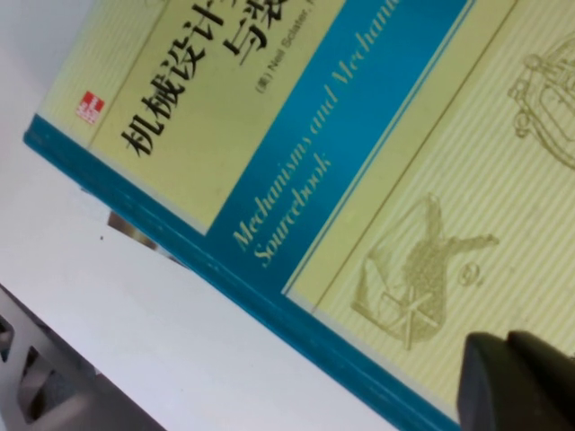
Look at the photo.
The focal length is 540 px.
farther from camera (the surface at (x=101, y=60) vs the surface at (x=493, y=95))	the surface at (x=101, y=60)
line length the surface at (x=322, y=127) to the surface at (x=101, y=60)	4.8 inches
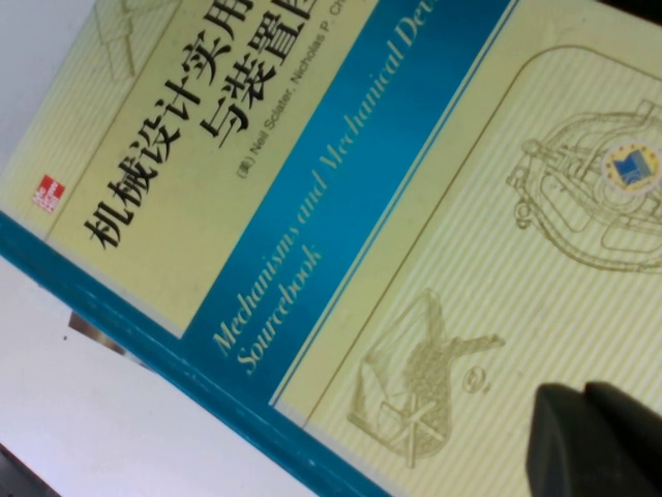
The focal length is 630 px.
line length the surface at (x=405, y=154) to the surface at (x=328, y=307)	2.4 inches
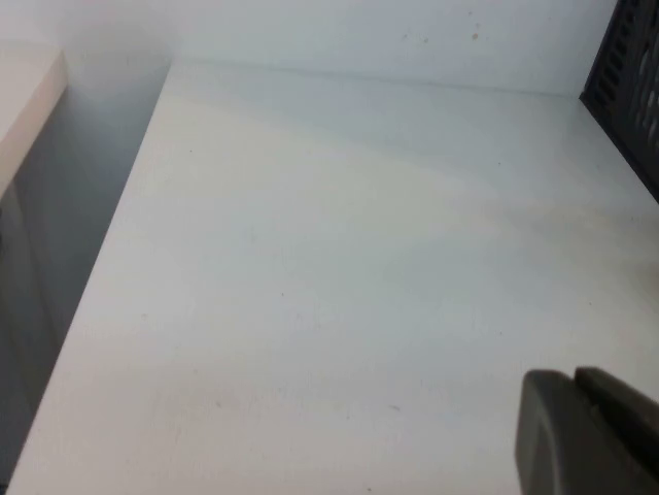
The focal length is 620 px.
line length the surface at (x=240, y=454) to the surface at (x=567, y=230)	11.0 inches
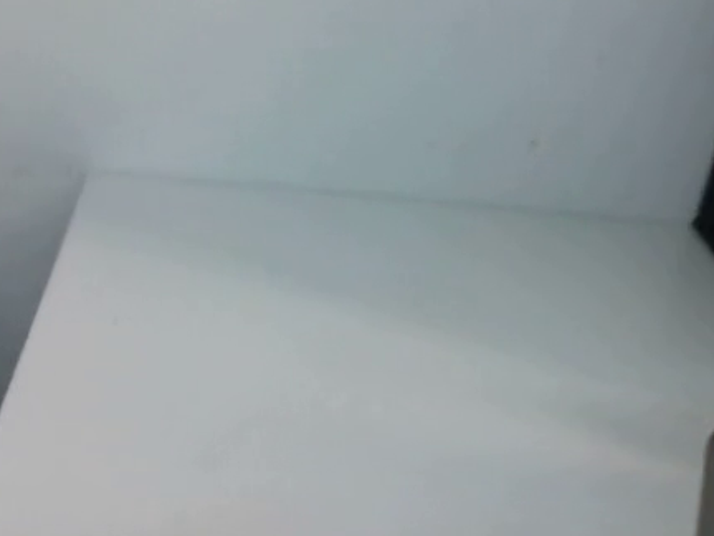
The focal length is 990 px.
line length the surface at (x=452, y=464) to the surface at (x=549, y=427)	2.2 inches
